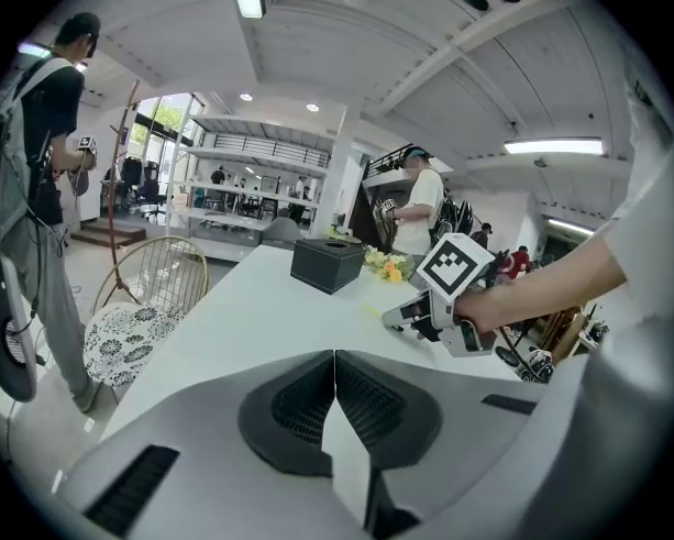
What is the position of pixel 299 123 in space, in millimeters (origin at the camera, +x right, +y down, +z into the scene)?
(-1368, -5404, 4877)

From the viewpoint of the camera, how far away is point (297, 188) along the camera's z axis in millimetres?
4464

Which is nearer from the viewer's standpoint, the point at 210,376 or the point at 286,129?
the point at 210,376

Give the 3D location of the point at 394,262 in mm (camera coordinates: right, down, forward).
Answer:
(203, -28, 571)

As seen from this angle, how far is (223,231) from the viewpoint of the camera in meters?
2.62

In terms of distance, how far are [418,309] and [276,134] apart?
2589 mm

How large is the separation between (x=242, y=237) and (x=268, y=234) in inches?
48.84

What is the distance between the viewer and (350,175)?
4.33 metres

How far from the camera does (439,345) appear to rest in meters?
0.28

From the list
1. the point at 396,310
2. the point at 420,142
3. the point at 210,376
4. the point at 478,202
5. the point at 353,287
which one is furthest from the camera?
the point at 478,202

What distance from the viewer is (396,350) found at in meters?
0.25

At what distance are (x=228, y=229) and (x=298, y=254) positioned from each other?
3154 millimetres

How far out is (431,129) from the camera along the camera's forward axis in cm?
210.9

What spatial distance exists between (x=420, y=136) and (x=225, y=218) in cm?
335.6

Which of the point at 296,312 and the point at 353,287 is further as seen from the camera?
the point at 353,287

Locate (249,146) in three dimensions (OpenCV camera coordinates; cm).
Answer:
(-401.9, -566.7, 605.6)

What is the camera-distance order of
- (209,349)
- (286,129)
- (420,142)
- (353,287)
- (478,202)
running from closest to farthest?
(209,349)
(353,287)
(286,129)
(420,142)
(478,202)

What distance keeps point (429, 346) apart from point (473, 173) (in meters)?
4.27

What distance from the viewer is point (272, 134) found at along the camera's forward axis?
177.9 centimetres

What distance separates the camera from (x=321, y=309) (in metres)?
0.31

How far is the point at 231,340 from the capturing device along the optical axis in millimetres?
181

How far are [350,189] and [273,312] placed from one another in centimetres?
474.9

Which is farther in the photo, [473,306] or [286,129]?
[286,129]
